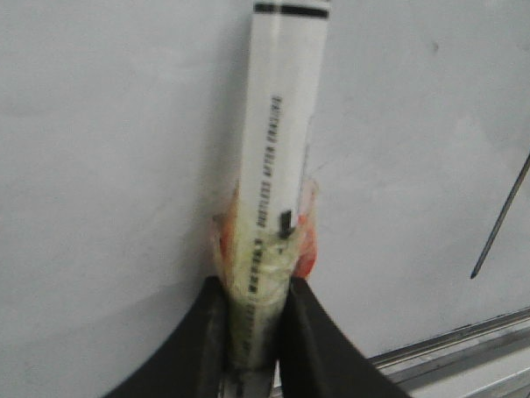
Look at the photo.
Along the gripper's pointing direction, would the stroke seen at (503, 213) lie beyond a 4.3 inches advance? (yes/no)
no
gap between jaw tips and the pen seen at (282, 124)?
about 2.1 inches
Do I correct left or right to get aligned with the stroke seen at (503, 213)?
right
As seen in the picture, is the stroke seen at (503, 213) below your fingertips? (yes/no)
no
